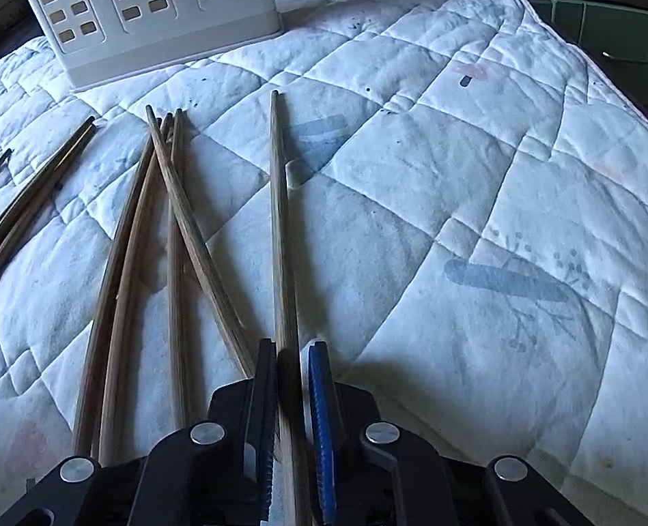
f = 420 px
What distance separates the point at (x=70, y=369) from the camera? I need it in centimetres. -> 14.1cm.
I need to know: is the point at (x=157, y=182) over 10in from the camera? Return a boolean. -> False
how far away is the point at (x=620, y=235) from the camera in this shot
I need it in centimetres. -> Somewhere near 15.1cm.
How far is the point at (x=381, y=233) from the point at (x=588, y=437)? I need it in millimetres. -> It comes to 110mm.
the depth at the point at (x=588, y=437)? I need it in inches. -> About 4.3in.
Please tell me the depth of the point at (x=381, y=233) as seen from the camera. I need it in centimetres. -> Maybe 16.7cm.
